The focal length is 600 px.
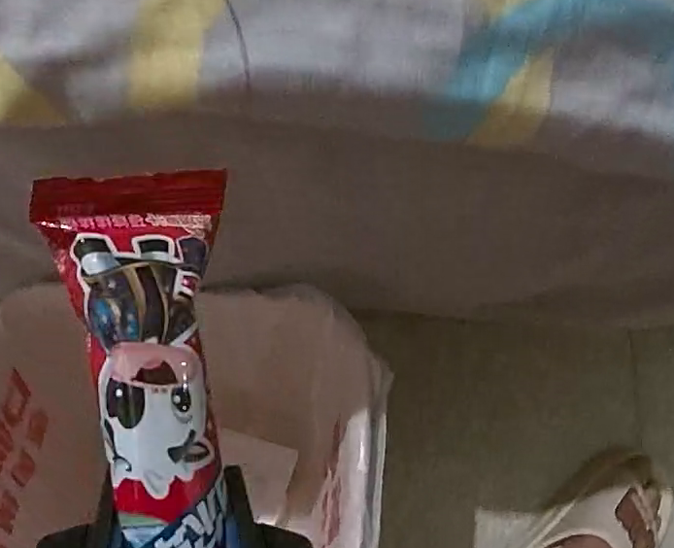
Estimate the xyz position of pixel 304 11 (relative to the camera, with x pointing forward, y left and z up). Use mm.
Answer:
(129, 4, 60)

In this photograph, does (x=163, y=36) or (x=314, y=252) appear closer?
(x=163, y=36)

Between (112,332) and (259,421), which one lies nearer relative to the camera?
(112,332)

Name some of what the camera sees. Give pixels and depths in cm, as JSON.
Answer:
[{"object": "red snack wrapper", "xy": [161, 417], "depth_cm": 9.1}, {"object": "bed", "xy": [79, 9], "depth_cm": 12.4}, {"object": "bag-lined bin", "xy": [331, 397], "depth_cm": 35.5}]

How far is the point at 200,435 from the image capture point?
0.311 ft

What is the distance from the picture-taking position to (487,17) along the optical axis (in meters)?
0.13

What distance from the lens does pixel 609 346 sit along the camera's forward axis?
22.35 inches

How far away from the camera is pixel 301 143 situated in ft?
0.59

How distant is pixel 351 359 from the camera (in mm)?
316

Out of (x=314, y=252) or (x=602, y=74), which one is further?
(x=314, y=252)

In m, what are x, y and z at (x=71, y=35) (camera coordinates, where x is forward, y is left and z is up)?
(0.125, 0.060, 0.059)

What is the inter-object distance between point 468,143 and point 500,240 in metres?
0.10

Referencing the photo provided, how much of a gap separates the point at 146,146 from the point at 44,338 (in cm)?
21.7

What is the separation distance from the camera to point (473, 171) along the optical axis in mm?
188

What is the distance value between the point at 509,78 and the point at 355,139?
0.05m

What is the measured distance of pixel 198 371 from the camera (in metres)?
0.10

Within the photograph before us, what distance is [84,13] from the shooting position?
124mm

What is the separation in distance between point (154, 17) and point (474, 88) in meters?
0.08
